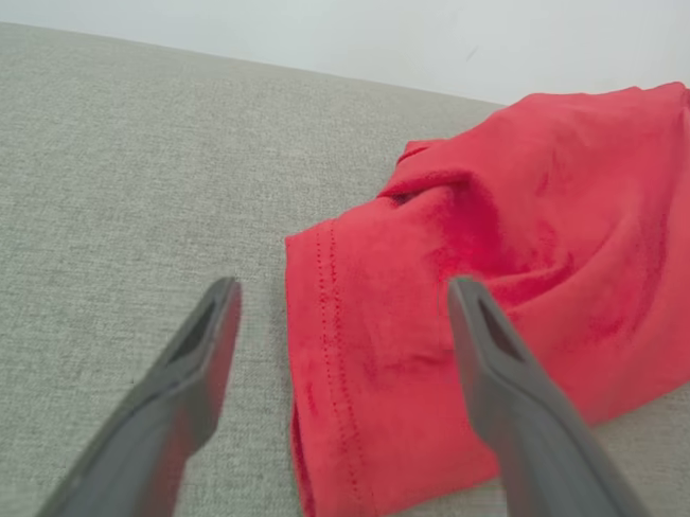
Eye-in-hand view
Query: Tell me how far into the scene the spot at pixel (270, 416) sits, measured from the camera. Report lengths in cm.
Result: About 17.4 centimeters
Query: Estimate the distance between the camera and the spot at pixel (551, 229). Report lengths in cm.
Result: About 23.2 centimeters
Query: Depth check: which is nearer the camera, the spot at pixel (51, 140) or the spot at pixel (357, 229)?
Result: The spot at pixel (357, 229)
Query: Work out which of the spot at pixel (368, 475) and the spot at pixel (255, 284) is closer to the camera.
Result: The spot at pixel (368, 475)
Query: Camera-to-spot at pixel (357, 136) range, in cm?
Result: About 33.1 centimeters
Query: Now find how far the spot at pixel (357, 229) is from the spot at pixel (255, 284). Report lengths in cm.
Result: About 5.3 centimeters
